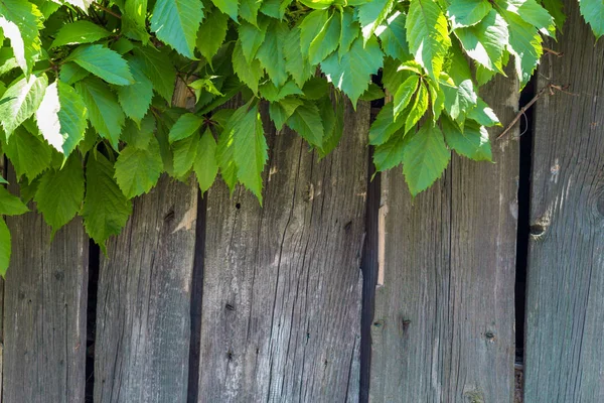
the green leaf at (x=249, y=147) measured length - 105 millimeters
